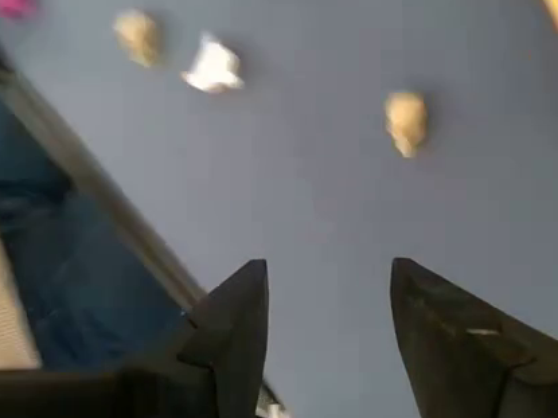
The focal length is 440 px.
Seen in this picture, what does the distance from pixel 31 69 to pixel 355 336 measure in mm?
250

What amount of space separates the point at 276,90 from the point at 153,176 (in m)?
0.10

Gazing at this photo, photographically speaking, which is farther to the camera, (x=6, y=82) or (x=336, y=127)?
(x=6, y=82)

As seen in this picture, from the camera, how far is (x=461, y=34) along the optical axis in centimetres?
16.0

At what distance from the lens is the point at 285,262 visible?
235 millimetres

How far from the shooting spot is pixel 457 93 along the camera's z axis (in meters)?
0.17

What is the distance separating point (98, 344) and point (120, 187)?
1.110 ft

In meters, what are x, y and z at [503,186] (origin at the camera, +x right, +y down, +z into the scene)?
(0.090, -0.009, 0.172)

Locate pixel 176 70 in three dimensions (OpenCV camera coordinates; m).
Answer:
(-0.052, -0.071, 0.224)

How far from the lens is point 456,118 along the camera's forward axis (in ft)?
0.56

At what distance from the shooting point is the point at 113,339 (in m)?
0.54

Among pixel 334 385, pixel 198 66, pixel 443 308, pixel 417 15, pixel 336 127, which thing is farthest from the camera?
pixel 334 385

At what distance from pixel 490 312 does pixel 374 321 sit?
15.7cm

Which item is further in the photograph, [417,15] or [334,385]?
[334,385]

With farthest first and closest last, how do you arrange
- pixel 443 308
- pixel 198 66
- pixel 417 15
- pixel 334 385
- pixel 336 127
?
pixel 334 385 > pixel 198 66 > pixel 336 127 > pixel 417 15 > pixel 443 308

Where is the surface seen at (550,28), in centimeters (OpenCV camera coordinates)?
(9.5, -6.3, 14.7)

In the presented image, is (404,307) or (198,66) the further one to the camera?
(198,66)

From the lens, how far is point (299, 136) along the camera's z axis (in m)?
0.21

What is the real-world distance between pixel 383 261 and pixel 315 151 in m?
0.06

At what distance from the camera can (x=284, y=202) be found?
22.3 cm

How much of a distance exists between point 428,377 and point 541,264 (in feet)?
0.41

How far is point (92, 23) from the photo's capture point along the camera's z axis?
0.779ft

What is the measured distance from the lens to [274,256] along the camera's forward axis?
0.24m
